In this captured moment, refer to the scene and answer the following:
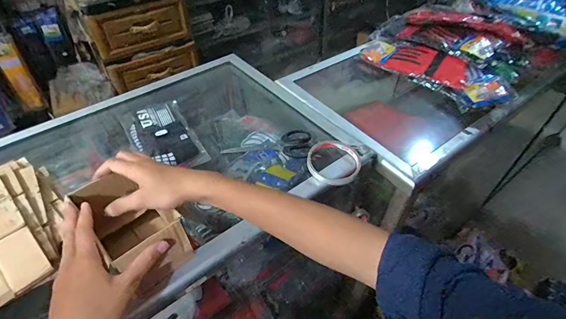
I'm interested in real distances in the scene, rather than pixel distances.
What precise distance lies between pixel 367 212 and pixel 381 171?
108mm

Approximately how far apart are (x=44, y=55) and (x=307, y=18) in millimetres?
1476

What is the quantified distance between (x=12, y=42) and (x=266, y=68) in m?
1.26

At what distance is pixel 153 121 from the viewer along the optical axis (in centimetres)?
59.2

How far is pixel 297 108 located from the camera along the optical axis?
0.65m

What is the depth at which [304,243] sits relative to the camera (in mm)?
378

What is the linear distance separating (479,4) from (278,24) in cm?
139.5

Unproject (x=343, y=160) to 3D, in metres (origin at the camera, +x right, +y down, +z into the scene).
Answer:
(0.101, 0.002, 0.555)

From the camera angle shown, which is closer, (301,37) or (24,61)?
(24,61)

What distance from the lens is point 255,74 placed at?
720 mm

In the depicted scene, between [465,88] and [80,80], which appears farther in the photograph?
[80,80]

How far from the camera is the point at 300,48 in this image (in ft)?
7.18

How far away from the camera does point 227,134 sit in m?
0.69

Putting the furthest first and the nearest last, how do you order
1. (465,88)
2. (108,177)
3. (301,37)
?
(301,37)
(465,88)
(108,177)

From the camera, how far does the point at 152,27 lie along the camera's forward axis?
59.18 inches

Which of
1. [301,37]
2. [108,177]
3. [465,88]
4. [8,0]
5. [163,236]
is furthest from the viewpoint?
[301,37]

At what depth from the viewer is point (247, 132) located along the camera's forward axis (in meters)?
0.69

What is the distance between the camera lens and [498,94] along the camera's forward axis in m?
0.65

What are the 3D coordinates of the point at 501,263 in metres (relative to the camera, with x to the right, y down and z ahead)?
(0.723, 0.343, 1.111)

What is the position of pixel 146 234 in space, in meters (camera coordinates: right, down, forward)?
(-0.184, 0.101, 0.453)

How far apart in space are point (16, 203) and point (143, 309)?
0.741 feet

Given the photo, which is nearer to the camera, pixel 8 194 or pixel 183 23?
pixel 8 194

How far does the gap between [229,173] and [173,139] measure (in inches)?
5.04
